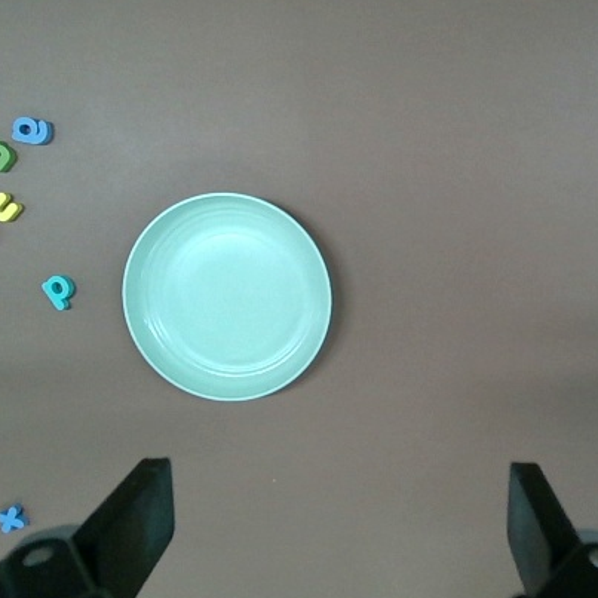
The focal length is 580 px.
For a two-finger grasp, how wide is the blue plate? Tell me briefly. 7.7 in, roughly.
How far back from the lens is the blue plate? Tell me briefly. Around 21.7 in.
